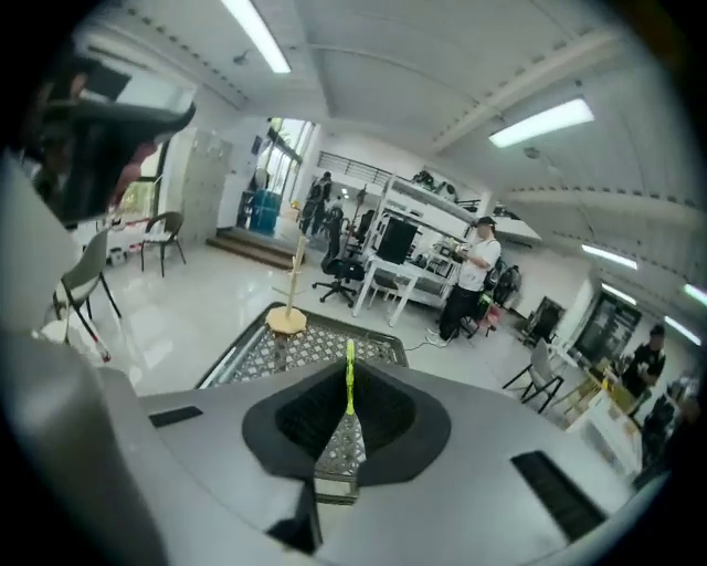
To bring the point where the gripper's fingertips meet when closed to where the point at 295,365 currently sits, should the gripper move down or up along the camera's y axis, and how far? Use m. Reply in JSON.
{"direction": "down", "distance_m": 0.217}

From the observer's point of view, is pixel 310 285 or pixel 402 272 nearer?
pixel 402 272

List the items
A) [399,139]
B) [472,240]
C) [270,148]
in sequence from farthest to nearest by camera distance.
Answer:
1. [270,148]
2. [472,240]
3. [399,139]

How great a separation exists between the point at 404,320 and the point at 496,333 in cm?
246.9

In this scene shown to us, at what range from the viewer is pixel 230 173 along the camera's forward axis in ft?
7.680

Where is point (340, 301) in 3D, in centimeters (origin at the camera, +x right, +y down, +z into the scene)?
(-17.0, 29.9, 219.8)

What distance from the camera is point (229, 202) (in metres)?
2.617

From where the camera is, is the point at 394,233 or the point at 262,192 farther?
the point at 262,192

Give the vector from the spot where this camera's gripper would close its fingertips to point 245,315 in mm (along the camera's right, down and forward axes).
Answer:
(-996, 290, 1273)

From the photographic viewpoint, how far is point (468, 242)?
8.453ft

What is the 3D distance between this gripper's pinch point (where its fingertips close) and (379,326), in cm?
192.3

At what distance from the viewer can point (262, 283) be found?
1938 mm

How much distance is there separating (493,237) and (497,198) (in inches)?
74.82

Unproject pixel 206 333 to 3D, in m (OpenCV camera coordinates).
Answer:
(-1.159, 0.429, 1.025)

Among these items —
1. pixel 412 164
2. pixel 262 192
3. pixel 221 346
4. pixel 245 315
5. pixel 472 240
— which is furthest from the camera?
pixel 412 164

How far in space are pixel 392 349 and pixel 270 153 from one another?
6004 millimetres

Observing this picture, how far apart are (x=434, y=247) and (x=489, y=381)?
2214 mm

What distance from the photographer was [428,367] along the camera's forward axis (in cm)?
150.4

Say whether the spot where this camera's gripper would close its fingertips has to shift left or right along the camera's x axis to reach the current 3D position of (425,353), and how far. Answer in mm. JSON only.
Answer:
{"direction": "right", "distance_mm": 825}

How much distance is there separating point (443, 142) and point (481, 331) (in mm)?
3360

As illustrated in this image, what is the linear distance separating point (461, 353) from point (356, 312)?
1511 millimetres

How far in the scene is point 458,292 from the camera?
1824mm

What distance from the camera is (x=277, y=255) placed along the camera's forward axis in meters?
2.664

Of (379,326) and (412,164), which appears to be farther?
(412,164)

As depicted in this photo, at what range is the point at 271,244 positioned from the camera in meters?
2.795

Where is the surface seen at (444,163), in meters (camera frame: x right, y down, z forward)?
(1.654, -2.103, 2.453)

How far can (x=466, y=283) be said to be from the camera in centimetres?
172.1
